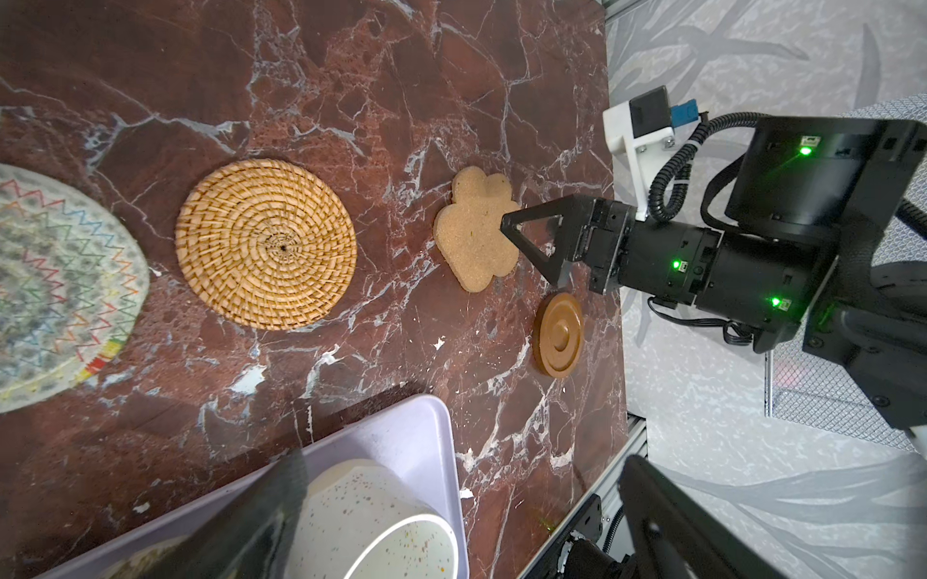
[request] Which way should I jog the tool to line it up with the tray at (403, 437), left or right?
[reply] left
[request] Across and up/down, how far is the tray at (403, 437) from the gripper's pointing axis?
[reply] left 5.0 centimetres, down 15.5 centimetres
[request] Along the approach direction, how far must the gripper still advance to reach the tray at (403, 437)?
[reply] 14.4 centimetres
